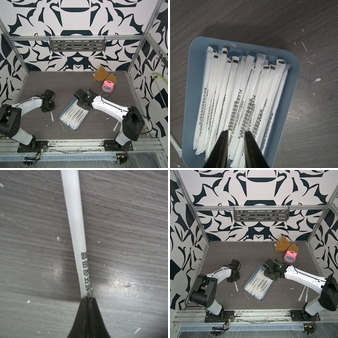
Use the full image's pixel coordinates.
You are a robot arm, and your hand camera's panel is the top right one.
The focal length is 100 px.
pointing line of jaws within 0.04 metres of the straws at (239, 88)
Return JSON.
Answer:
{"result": true}
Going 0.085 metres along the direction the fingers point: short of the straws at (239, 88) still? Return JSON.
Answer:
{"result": true}
